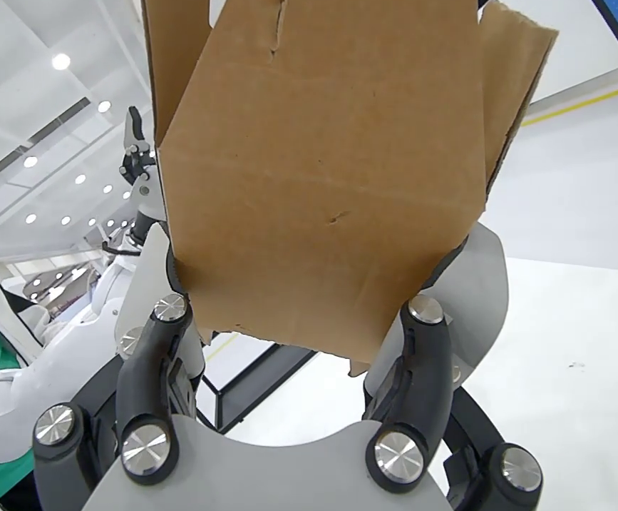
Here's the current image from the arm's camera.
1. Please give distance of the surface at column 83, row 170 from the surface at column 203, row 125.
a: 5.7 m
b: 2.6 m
a: 5.7 m
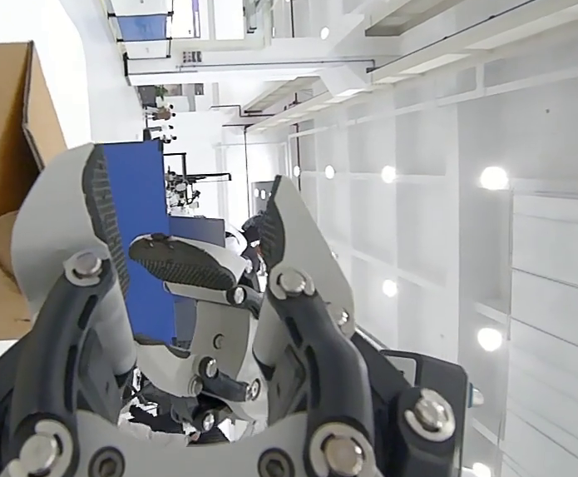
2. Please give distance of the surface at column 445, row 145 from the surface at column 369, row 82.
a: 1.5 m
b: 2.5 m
a: 1.5 m
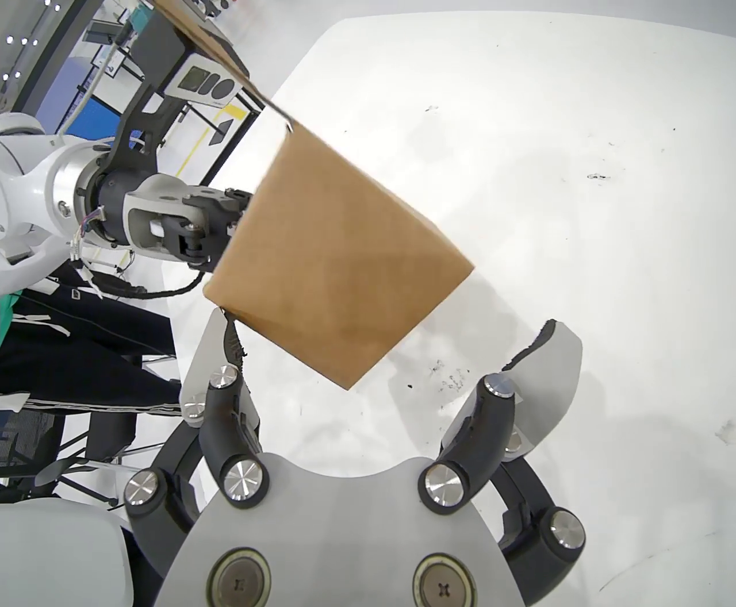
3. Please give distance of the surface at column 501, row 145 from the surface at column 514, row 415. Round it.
0.2 m
